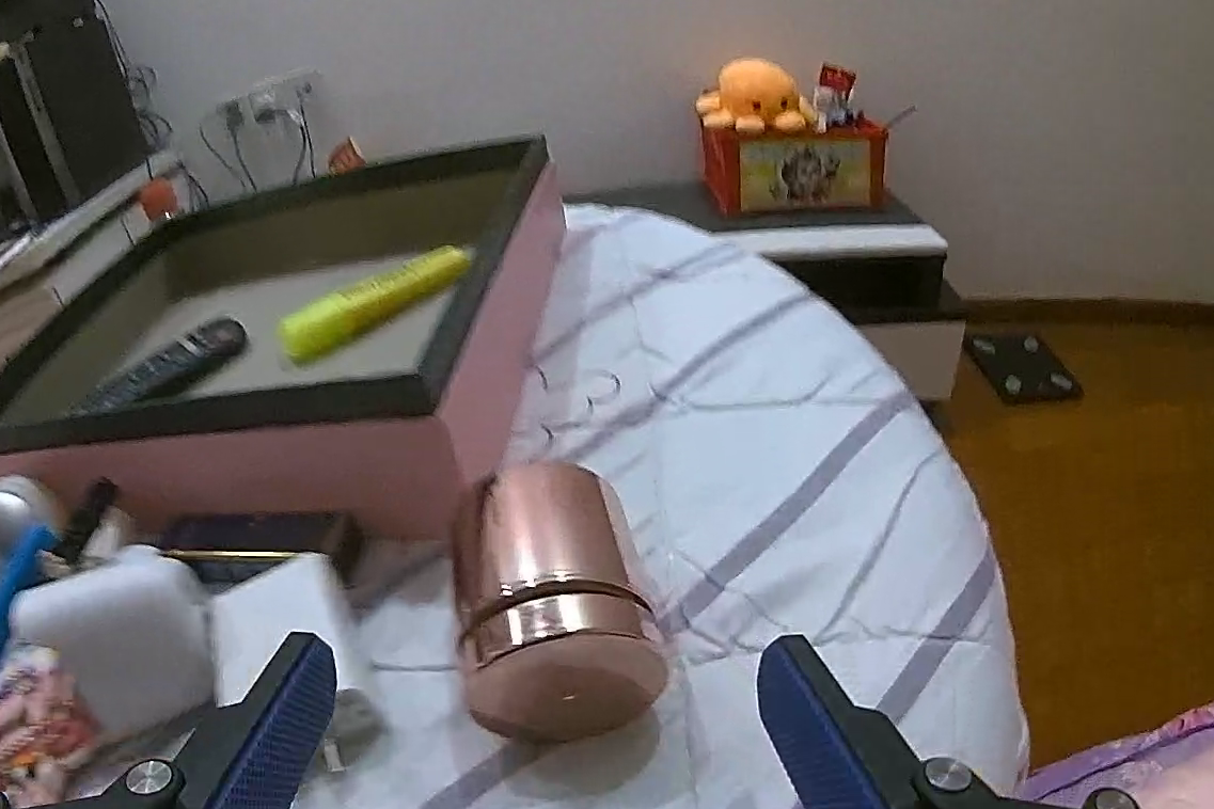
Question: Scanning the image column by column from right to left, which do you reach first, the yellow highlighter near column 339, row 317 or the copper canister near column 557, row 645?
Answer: the copper canister

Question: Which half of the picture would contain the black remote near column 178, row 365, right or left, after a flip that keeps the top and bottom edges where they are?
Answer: right

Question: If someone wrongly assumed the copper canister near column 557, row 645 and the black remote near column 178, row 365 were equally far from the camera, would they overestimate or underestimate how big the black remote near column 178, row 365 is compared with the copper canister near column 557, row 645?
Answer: underestimate

